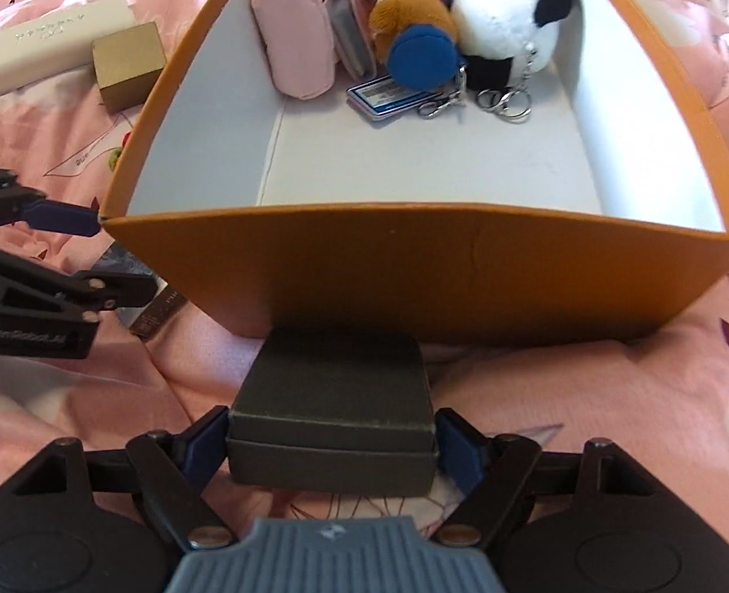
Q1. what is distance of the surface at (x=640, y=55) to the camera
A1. 147 millimeters from the camera.

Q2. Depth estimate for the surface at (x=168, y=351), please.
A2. Roughly 221 millimeters.

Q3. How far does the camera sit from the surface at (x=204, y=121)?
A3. About 175 millimeters.

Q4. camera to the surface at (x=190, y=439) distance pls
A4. 95 millimeters.

